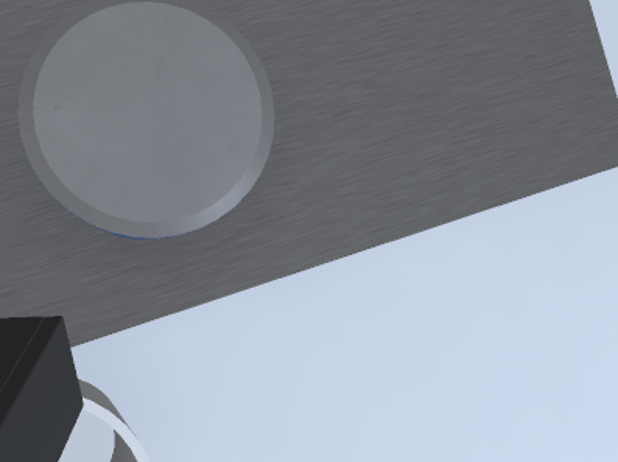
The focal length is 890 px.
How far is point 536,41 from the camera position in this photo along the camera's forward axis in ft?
1.28

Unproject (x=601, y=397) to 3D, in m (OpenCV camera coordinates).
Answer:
(0.132, 0.075, 0.396)

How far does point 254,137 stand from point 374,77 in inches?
5.72

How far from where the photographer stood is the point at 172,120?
23.8 centimetres

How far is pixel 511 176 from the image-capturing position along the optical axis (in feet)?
1.27

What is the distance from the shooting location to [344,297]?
0.37 metres

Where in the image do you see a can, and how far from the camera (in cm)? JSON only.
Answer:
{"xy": [145, 114], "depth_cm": 23.7}

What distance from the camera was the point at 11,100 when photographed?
1.141ft

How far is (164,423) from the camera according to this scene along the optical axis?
359 mm

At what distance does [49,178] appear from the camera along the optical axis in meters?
0.23

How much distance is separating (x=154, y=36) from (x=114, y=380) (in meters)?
0.17

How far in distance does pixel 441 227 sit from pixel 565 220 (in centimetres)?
5.9

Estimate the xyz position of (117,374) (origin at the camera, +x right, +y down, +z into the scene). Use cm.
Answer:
(-7.4, 5.6, 35.6)

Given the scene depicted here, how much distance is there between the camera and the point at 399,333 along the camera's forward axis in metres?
0.38

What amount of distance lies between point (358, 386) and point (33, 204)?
148 mm
